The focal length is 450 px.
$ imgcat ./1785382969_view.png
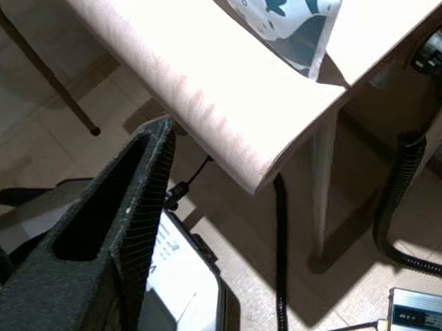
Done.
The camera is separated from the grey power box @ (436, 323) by 34.4 inches.
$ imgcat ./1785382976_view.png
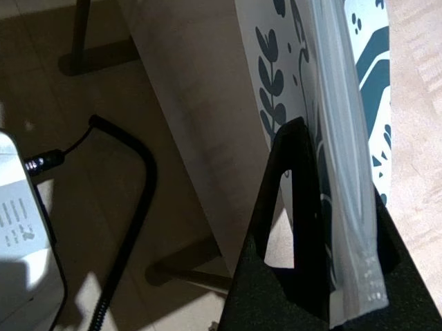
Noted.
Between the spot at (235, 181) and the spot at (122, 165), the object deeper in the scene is the spot at (122, 165).
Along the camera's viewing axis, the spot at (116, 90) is 39.0 inches out.
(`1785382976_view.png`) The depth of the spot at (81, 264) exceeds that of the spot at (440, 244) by 26.2 inches.
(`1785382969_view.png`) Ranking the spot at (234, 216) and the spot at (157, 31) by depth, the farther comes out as the spot at (234, 216).
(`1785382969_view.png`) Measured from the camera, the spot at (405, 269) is 36.5 inches away.
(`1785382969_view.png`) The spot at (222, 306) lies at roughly 30.1 inches from the camera.
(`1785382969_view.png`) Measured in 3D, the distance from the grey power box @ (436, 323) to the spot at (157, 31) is 34.1 inches.
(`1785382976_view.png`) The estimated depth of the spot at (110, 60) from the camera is 38.9 inches.
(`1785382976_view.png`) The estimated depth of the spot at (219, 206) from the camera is 9.5 inches.
